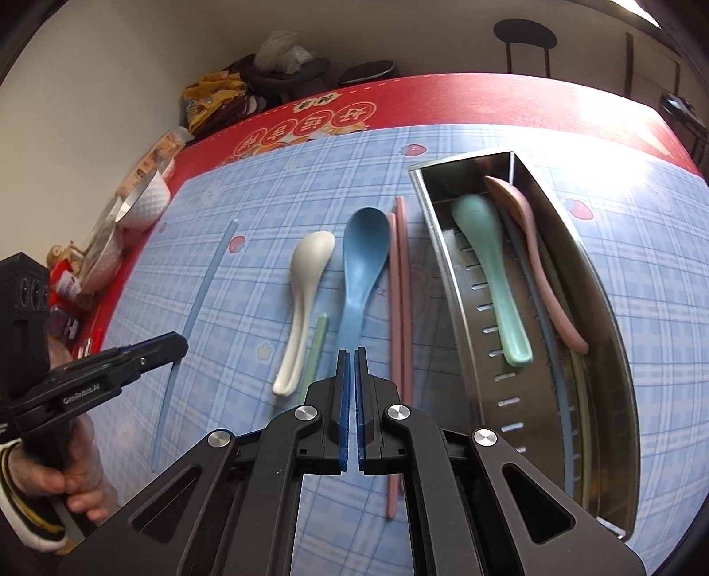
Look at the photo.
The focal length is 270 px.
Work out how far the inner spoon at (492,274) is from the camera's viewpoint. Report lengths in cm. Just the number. 16.7
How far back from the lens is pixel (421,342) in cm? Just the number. 17.3
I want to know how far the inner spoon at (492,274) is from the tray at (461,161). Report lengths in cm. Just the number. 9.1
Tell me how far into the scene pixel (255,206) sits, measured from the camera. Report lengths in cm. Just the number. 31.6
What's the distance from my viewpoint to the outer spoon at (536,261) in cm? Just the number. 14.4
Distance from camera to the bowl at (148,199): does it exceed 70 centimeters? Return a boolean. false
